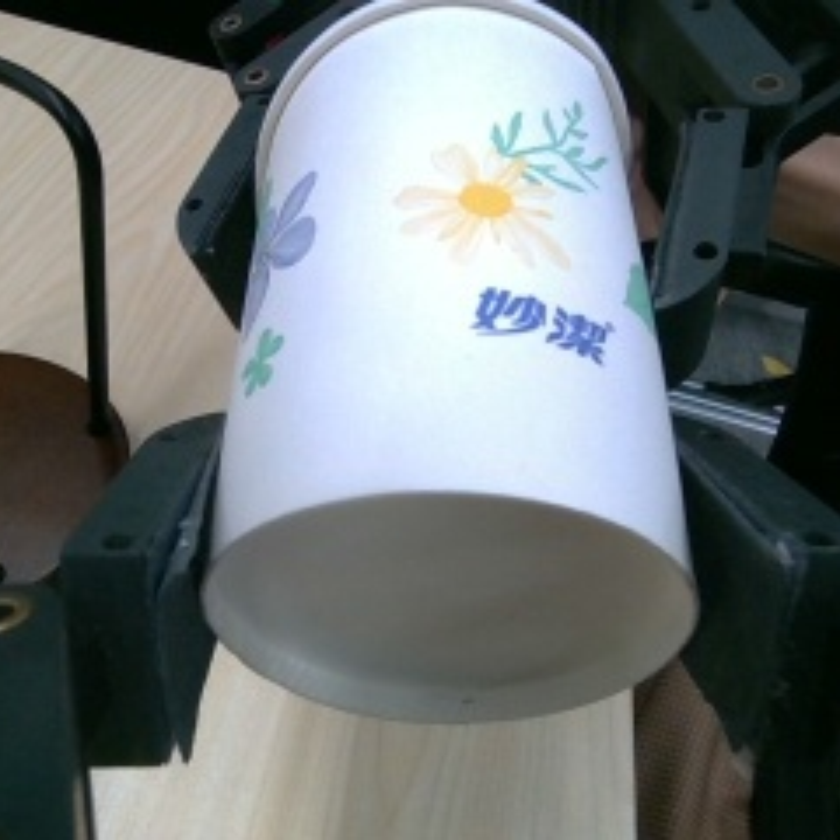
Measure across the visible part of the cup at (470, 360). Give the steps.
Real size ≈ 4.3 cm
Edges: (239, 360), (656, 360)
Size in pixels = 656 - 239 = 417 px
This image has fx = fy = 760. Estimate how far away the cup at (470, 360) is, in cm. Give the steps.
Depth = focal length * real size / size in pixels = 760 * 4.3 / 417 = 7.8 cm
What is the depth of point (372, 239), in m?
0.077
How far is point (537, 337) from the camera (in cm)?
7.0
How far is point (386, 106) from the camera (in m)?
0.087
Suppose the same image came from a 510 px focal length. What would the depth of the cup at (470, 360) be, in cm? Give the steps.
Depth = focal length * real size / size in pixels = 510 * 4.3 / 417 = 5.3 cm
